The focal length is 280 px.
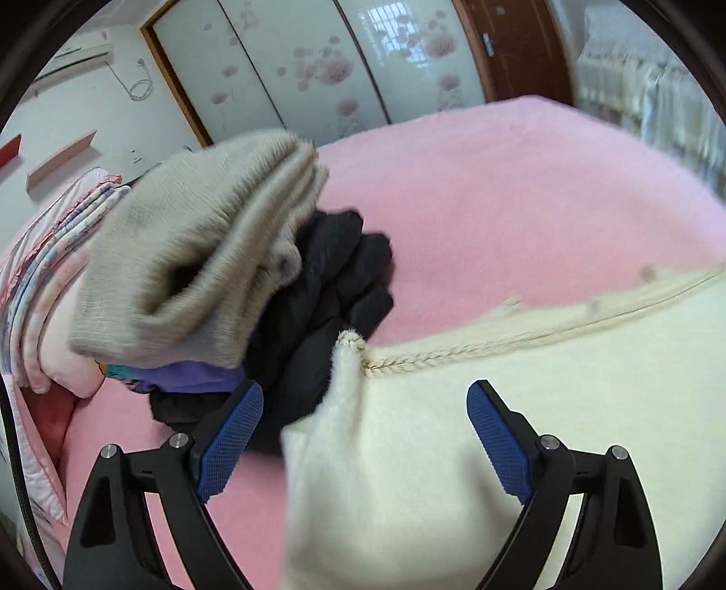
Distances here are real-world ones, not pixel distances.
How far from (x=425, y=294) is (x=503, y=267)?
9.4cm

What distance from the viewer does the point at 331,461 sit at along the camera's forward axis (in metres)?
0.175

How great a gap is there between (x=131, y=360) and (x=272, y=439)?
12.6cm

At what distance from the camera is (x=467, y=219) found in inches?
14.21

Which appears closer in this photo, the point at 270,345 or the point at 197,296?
the point at 197,296

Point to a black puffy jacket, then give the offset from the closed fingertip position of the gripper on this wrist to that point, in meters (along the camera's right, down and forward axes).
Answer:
(331,291), offset (-0.027, -0.051, 0.124)

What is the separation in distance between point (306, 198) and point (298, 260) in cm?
8.0

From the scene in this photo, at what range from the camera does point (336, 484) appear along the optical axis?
0.539ft

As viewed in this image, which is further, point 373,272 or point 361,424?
point 373,272

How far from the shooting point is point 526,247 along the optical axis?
28.2 centimetres

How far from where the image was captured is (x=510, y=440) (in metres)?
0.072

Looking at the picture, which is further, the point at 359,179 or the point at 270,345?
the point at 359,179

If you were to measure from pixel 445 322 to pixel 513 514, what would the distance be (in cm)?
18.3

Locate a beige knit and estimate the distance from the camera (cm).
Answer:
[195,254], 14.1 cm

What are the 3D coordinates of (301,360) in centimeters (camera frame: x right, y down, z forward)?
(-4.7, 4.2, 21.8)

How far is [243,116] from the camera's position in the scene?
1.588 metres

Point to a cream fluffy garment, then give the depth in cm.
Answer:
[556,385], 16.1 cm

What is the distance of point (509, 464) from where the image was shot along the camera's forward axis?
0.071m

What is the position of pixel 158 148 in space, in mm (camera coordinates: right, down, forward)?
(-1385, -1092, 1295)

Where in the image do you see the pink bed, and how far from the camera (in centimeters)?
[499,204], 35.7 centimeters

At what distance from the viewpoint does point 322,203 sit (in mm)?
600
